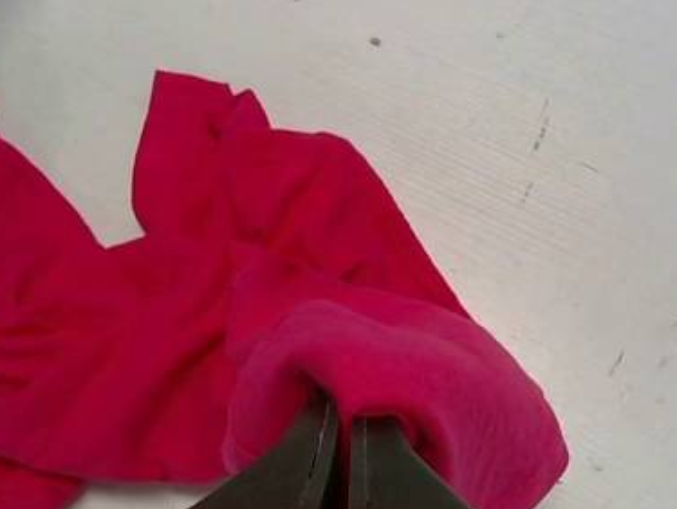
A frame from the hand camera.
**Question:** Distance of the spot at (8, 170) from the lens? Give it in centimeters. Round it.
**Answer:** 40 cm

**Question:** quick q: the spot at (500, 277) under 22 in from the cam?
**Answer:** Yes

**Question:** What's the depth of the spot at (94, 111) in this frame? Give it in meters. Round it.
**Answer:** 0.42 m

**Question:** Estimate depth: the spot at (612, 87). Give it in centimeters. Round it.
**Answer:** 41 cm

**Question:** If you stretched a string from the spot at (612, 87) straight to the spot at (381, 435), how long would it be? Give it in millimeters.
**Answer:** 360 mm

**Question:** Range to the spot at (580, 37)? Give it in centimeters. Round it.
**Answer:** 42 cm

